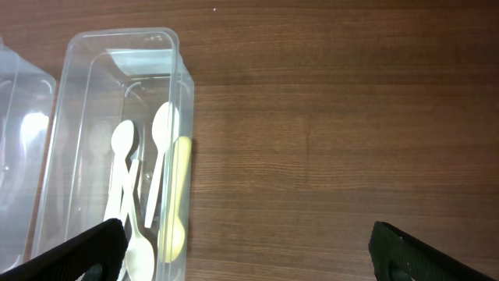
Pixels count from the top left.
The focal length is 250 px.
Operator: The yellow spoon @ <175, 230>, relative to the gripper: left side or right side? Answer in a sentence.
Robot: The side of the gripper that the yellow spoon @ <175, 230> is on is the left.
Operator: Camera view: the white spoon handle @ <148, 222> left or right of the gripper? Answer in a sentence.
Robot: The lateral correction needed for the white spoon handle @ <148, 222> is to the left.
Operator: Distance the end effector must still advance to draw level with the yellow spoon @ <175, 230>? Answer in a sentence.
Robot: Counting only the direction the gripper points, the yellow spoon @ <175, 230> is ahead of the jaw tips by 6.7 in.
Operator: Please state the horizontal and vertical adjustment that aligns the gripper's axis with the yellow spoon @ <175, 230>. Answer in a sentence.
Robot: To line the gripper up with the yellow spoon @ <175, 230> in its own frame, it should move 3.6 in left and 6.5 in down.
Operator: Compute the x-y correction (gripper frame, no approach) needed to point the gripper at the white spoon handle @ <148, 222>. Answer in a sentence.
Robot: The alignment correction needed for the white spoon handle @ <148, 222> in the end effector's frame is 5.2 in left and 6.6 in down.
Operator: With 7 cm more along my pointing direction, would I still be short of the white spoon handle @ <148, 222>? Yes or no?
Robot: Yes
